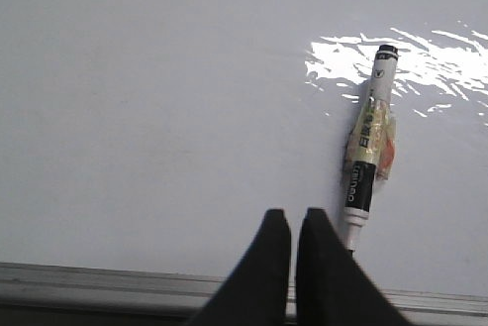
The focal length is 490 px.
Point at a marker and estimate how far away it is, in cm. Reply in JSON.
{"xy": [370, 145], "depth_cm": 28.8}
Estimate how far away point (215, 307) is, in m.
0.074
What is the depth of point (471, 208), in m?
0.310
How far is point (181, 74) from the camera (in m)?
0.322
